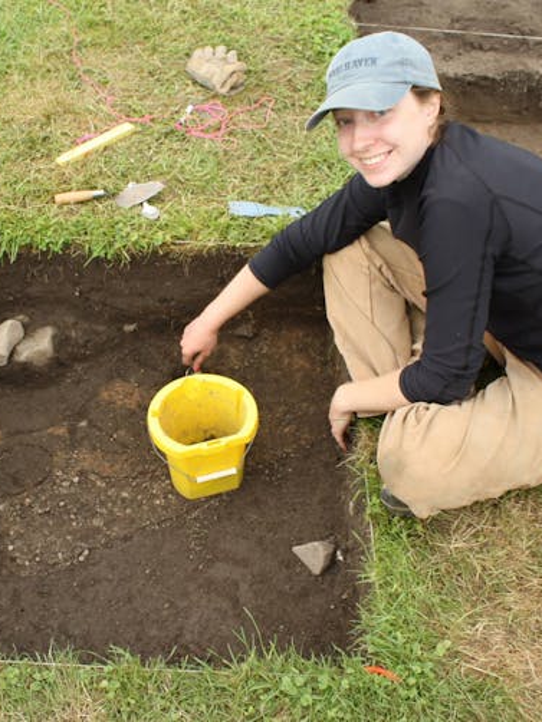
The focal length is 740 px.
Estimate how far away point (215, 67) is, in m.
3.311
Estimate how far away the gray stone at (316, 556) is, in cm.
226.6
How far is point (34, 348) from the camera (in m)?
2.738
